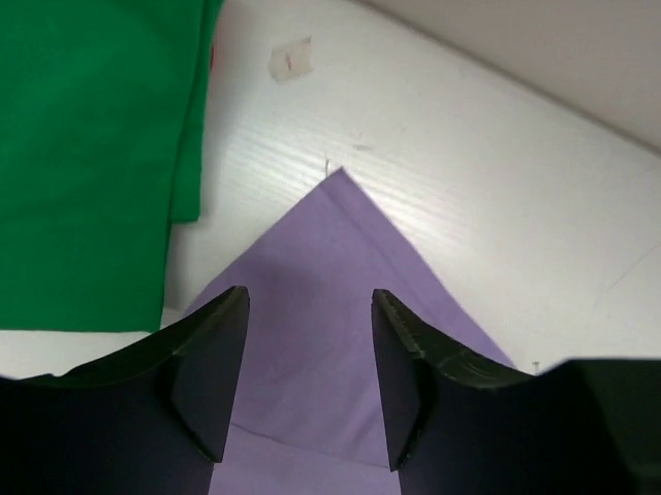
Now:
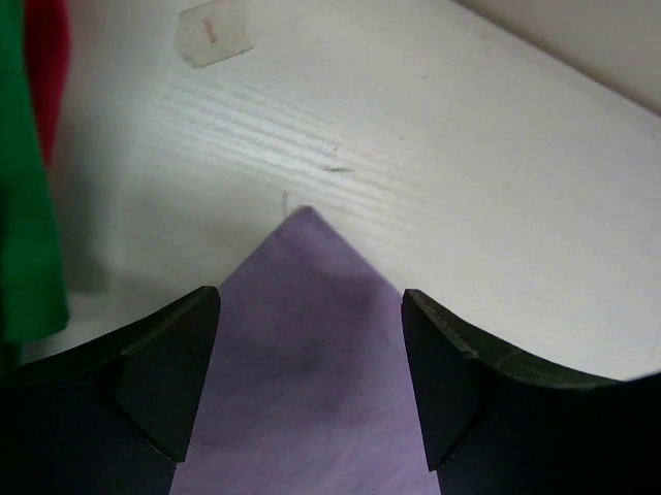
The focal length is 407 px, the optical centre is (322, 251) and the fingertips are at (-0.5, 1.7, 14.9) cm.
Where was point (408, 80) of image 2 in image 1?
[409, 94]
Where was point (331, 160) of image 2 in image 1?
[357, 141]
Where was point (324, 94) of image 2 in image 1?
[355, 100]
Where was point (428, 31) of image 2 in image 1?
[423, 64]
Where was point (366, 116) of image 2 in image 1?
[380, 114]
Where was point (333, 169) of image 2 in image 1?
[358, 146]
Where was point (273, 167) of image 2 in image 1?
[320, 144]
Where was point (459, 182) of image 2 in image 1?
[441, 160]
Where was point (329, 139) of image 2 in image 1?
[357, 128]
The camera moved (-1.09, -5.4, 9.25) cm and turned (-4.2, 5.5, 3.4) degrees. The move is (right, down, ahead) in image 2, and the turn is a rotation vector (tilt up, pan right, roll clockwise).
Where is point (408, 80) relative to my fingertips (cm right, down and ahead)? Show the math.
Match in image 1: (409, 94)
Lens distortion: small
Corrected for the turn = (409, 94) rotated by (4.2, -5.5, -3.4) degrees = (361, 57)
Disparity in x = 361 - 408 = -47 px
Pixels from centre = 361 - 322 = 39 px
Depth = (focal length * move right - pixels from centre * move ahead) / disparity = (407 * (-1.09) - 39 * 9.25) / (-47) = (-443.63 - 360.75) / (-47) = -804.38 / (-47) = 17.1 cm
Right of the camera = (x - centre x) * depth / focal length = (408 - 322) * 17.1 / 407 = 3.6 cm
Down from the camera = (y - centre y) * depth / focal length = (80 - 251) * 17.1 / 407 = -7.2 cm
From the fingertips = (right, down, depth) - fingertips = (3.6, -7.2, 17.1) - (-0.5, 1.7, 14.9) = (4.1, -8.9, 2.2) cm
Is that point where the fingertips would close? no
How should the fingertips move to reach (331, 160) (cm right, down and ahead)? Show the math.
Match in image 1: (357, 141)
Lens distortion: small
Corrected for the turn = (357, 141) rotated by (4.2, -5.5, -3.4) degrees = (311, 108)
Disparity in y = 108 - 160 = -52 px
Pixels from centre = 108 - 251 = -143 px
Depth = (focal length * move down - pixels from centre * move ahead) / disparity = (407 * (-5.4) - (-143) * 9.25) / (-52) = (-2197.8 - (-1322.75)) / (-52) = -875.05 / (-52) = 16.8 cm
Right of the camera = (x - centre x) * depth / focal length = (331 - 322) * 16.8 / 407 = 0.4 cm
Down from the camera = (y - centre y) * depth / focal length = (160 - 251) * 16.8 / 407 = -3.8 cm
From the fingertips = (right, down, depth) - fingertips = (0.4, -3.8, 16.8) - (-0.5, 1.7, 14.9) = (0.9, -5.5, 1.9) cm
Is that point where the fingertips would close? no
